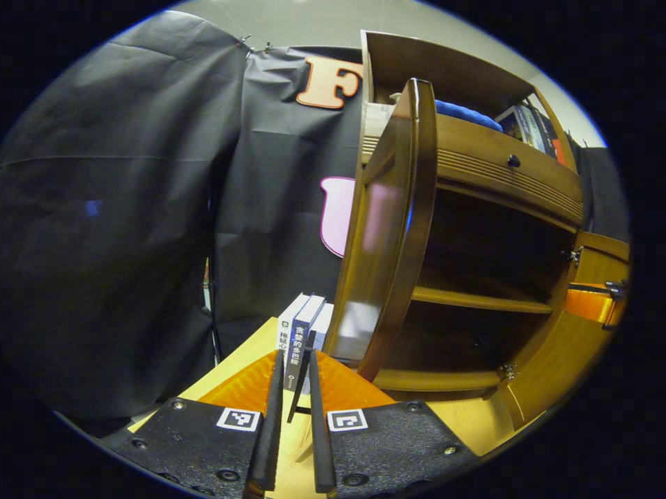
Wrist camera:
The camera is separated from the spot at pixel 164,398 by 45.4 centimeters.
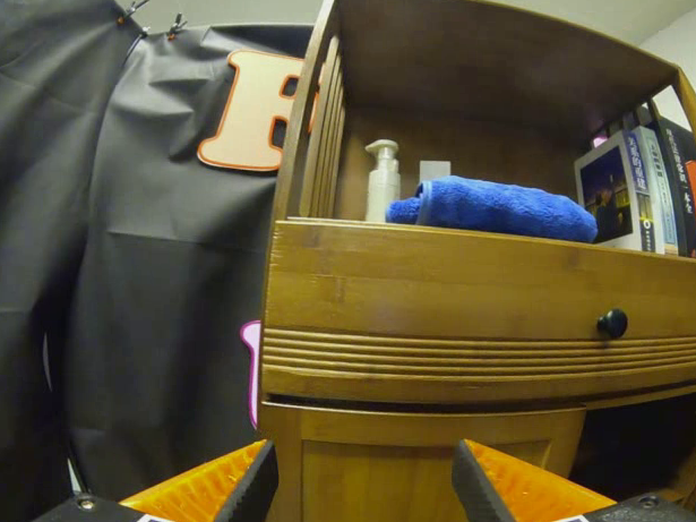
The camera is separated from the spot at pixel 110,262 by 48.1 centimeters.
